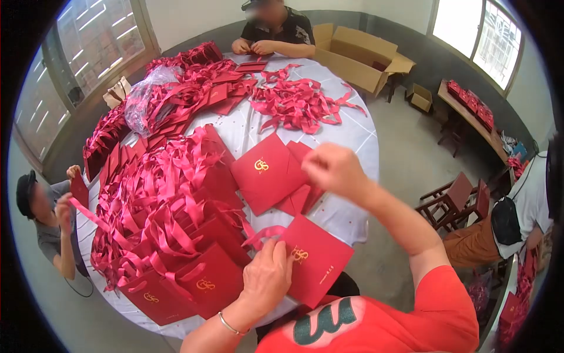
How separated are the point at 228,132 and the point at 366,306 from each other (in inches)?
21.77

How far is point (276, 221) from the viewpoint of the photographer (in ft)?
1.23

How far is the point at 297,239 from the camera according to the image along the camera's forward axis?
33.5 centimetres

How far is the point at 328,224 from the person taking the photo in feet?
1.21

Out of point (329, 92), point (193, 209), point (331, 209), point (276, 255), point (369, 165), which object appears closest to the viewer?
point (193, 209)

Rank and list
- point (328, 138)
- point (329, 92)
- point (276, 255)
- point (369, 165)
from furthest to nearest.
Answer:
point (329, 92) > point (328, 138) > point (369, 165) > point (276, 255)

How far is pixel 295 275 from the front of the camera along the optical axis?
304mm

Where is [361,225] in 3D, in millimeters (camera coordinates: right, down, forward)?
(166, 104, 364)

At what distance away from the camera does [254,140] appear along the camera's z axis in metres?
0.49

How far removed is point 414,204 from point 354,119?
7.262ft

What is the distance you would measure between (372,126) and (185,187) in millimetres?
544

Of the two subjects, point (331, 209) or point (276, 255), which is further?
point (331, 209)

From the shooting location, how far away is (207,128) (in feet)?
1.55

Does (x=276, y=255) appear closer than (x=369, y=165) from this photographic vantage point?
Yes

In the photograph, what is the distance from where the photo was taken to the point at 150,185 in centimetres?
32.0

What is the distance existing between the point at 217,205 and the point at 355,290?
52.0cm

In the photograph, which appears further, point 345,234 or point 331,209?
point 331,209

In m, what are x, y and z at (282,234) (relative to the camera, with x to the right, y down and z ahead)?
(-0.008, 0.110, 0.343)

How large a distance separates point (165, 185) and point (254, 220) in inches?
7.84

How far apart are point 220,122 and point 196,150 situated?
220 millimetres

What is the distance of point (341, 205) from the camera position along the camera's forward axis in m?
0.39

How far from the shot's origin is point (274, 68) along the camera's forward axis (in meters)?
0.75

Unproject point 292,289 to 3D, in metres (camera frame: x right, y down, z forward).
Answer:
(0.011, 0.204, 0.289)
